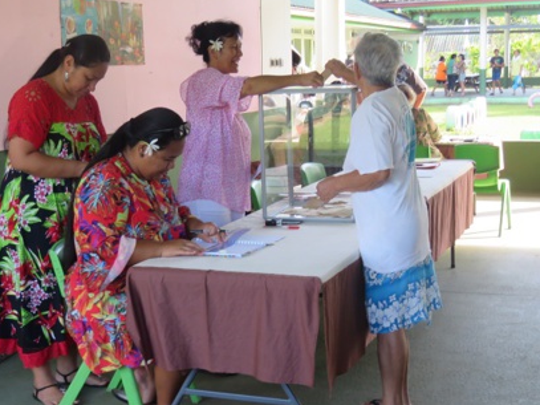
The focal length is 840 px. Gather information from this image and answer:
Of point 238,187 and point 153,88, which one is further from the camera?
point 153,88

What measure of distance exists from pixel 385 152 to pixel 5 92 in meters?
2.27

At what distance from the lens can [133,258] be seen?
3024mm

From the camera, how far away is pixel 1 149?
4.35 metres

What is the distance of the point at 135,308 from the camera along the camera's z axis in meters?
2.97

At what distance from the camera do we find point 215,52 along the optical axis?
3.75m

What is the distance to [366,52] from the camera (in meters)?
3.00

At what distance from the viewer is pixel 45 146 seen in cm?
351

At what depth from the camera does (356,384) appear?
3.79m

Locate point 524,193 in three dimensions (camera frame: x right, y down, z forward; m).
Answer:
(2.69, -0.10, 8.81)

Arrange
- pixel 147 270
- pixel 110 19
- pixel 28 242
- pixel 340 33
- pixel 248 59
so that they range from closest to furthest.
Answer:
pixel 147 270 < pixel 28 242 < pixel 110 19 < pixel 248 59 < pixel 340 33

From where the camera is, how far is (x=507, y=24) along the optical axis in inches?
626

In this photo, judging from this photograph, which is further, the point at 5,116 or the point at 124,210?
the point at 5,116

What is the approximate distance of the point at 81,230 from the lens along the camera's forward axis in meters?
3.01

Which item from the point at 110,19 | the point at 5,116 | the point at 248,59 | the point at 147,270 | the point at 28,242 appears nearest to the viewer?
the point at 147,270

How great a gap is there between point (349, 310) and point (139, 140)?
976mm

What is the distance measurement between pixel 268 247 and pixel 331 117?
1.28 metres

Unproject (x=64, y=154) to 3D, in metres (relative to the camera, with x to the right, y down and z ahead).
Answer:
(-0.86, -0.20, 3.55)

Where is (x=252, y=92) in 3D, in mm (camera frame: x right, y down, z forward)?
(-72, -463, 3557)

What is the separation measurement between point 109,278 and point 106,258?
7 cm

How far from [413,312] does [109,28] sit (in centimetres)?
301

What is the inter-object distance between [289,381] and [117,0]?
326 centimetres

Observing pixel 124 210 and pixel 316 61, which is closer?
pixel 124 210
